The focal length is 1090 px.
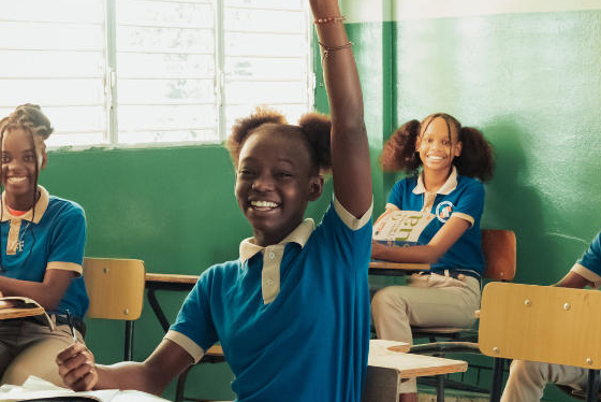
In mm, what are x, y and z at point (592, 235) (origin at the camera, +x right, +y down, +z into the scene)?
(1391, 166, 5205)

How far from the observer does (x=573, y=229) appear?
208 inches

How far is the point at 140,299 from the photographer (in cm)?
414

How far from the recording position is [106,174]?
4666mm

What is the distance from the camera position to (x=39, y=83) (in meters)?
4.51

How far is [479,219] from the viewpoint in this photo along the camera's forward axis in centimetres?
516

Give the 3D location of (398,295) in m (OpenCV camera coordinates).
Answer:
(0.43, 0.41, 4.81)

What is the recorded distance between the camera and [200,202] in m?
5.09

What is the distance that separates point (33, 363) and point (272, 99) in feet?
7.62

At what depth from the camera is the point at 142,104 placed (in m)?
4.92

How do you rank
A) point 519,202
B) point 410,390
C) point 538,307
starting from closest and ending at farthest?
point 538,307, point 410,390, point 519,202

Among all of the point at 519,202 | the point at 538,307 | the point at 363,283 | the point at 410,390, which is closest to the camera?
the point at 363,283

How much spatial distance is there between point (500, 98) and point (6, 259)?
2.70 metres

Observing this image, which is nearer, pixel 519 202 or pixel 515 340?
pixel 515 340

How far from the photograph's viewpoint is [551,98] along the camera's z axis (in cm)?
534

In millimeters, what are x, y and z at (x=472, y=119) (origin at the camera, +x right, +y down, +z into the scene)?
(881, -414, 5608)

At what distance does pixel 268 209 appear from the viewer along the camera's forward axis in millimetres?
2162

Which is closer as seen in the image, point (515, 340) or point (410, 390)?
point (515, 340)

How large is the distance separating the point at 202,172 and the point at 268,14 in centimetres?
96

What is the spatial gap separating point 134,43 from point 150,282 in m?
1.14

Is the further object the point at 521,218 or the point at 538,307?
the point at 521,218

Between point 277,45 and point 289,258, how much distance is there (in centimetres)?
355

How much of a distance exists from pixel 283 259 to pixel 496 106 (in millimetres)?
3563
